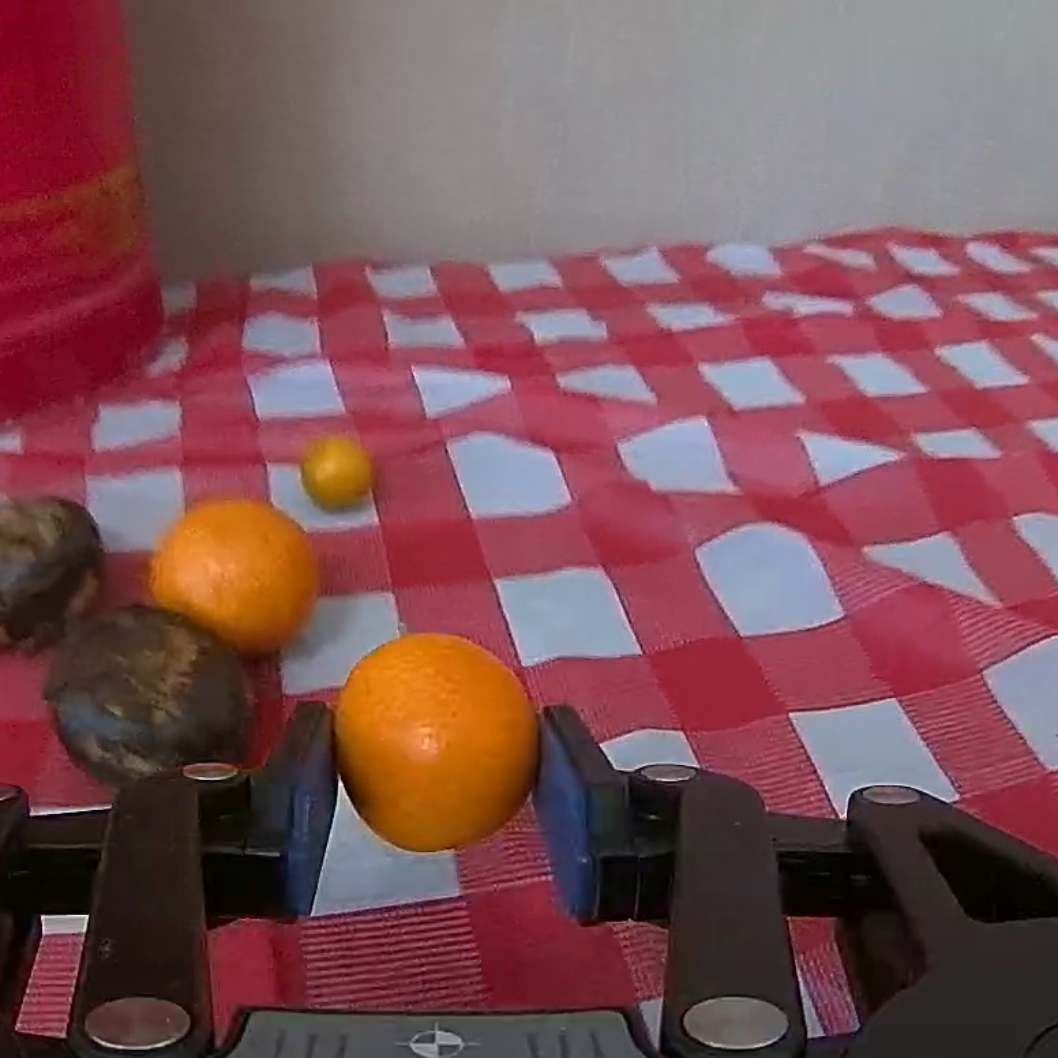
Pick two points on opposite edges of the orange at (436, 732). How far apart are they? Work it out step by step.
True size ≈ 3.0 cm
Edges: (436, 634), (436, 850)
Size in the image = 850 - 634 = 216 px
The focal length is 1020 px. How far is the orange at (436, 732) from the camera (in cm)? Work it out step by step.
Distance = focal length · true size / size in the image = 1020 · 3.0 / 216 = 14.2 cm
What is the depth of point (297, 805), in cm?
10.8
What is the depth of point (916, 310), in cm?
42.1
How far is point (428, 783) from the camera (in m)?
0.13
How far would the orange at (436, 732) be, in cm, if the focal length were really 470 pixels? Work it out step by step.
Distance = focal length · true size / size in the image = 470 · 3.0 / 216 = 6.5 cm
